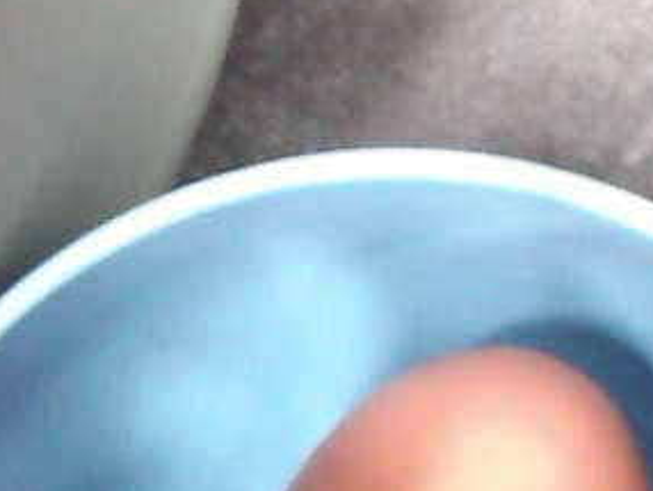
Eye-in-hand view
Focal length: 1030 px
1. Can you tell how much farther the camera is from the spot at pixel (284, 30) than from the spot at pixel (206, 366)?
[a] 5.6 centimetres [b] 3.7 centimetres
b
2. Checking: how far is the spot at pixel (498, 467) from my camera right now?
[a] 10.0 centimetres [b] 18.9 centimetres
a
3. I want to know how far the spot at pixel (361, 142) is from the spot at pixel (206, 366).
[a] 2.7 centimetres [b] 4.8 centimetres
b
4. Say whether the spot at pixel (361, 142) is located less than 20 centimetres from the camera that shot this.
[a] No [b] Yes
b
